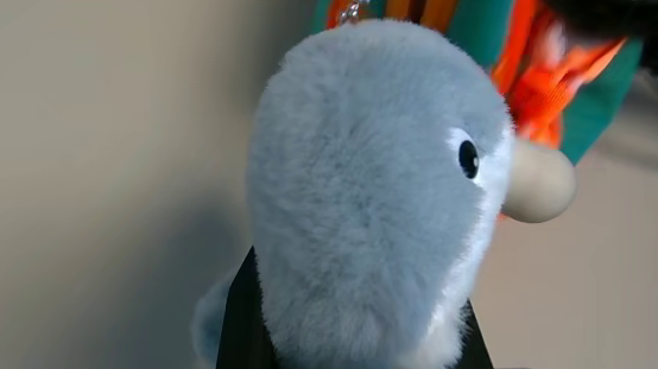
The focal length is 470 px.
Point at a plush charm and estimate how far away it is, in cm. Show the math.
Pixel: (390, 160)
Opposite edges: (255, 127), (472, 282)
Span in the image = sqrt((472 - 255)**2 + (282 - 127)**2) = 267 px
True span ~ 4.2 cm
Distance from the camera = focal length * true span / span in the image = 470 * 4.2 / 267 = 7.4 cm
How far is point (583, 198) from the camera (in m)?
0.292
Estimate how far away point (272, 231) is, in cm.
7.3
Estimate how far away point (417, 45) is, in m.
0.078
